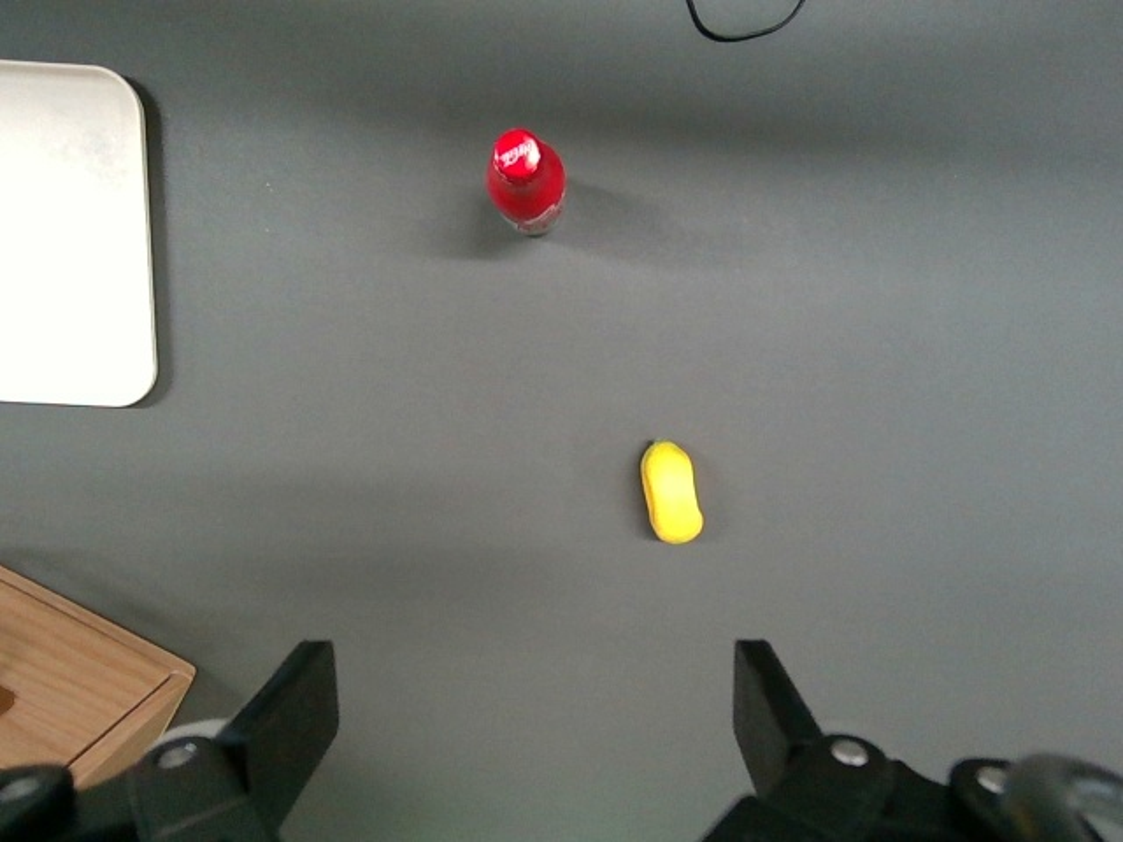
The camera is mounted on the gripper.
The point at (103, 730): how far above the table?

Approx. 10.2 cm

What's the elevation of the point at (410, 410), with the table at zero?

Approx. 0.0 cm

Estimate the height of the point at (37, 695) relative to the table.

Approx. 9.8 cm

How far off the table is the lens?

Approx. 56.8 cm

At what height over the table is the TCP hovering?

Approx. 42.3 cm

